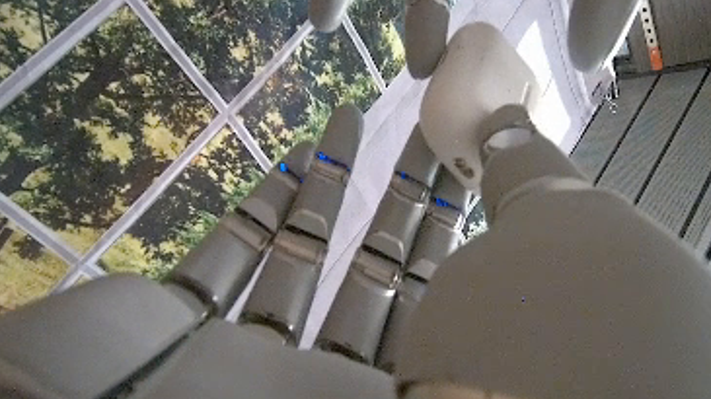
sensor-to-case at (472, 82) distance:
14 centimeters
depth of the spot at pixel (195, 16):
46 centimeters
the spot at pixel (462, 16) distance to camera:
71 centimeters
